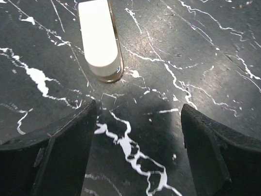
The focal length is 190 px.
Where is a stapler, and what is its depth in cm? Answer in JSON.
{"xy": [100, 39], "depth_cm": 12.6}
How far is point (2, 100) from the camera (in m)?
0.162
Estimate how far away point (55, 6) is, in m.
0.168
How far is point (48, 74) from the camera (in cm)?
16.6
